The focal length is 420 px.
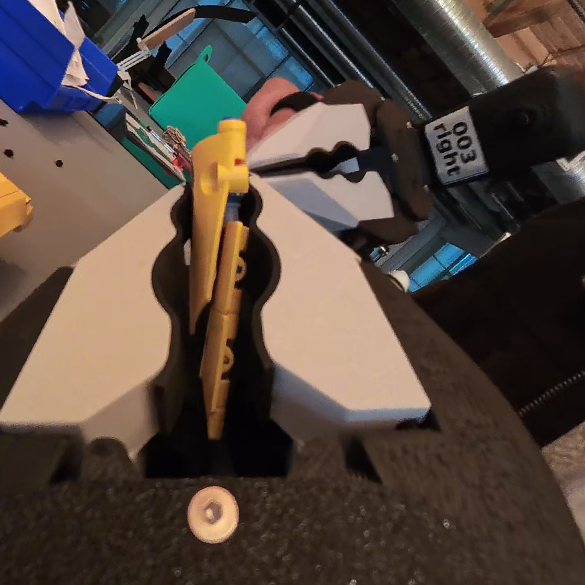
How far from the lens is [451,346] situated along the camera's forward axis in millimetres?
84

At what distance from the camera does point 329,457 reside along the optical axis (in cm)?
6.5

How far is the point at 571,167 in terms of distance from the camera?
3.81m

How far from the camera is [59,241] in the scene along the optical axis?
11.83 inches

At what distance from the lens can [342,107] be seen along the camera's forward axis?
201 mm

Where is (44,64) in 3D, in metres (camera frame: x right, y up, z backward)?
(-0.264, 0.245, -0.378)

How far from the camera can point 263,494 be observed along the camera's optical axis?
57 millimetres

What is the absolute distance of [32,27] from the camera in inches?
14.14

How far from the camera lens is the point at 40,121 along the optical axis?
44.4 cm

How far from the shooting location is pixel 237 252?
109 millimetres
